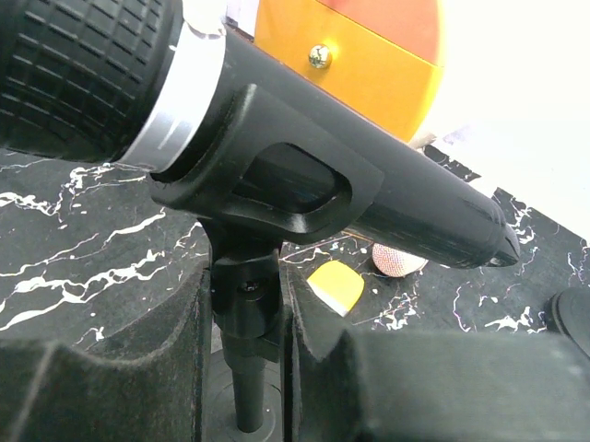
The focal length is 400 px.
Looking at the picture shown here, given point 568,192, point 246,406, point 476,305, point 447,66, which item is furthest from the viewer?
point 568,192

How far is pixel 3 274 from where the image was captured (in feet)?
0.99

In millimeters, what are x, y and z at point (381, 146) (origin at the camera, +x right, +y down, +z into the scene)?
(22, -19, 103)

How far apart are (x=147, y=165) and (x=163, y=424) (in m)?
0.05

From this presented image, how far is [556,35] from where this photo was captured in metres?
0.47

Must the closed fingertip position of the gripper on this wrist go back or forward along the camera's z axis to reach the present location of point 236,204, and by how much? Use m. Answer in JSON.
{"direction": "back", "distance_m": 0.057}

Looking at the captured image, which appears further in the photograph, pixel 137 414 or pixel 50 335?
pixel 50 335

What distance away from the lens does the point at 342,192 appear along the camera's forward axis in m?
0.10

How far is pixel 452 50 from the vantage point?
319 mm

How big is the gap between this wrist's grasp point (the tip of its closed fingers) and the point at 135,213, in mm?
267

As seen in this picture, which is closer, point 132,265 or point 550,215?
point 132,265

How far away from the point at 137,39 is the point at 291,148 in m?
0.04

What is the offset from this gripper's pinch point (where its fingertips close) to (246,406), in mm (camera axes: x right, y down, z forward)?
(-7, 73, 47)

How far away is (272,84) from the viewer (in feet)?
0.27

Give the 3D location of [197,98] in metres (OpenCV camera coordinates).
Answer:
(-0.017, -0.022, 0.070)

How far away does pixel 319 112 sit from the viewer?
8.9 cm

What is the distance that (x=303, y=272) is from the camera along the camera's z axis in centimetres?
37.2

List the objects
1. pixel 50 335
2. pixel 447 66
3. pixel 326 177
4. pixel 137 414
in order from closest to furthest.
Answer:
pixel 137 414, pixel 326 177, pixel 50 335, pixel 447 66

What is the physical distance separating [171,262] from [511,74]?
47.0cm

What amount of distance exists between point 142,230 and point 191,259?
5.6 cm

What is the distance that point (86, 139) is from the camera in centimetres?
6.4

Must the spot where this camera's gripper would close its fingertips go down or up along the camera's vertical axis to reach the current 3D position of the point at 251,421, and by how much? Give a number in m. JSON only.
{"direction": "down", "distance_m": 0.089}

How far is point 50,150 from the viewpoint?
0.07 m

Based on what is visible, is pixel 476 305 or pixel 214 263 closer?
pixel 214 263

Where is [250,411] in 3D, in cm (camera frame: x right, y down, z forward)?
(-2.3, 9.7, 20.1)

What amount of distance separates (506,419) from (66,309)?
32.9 centimetres
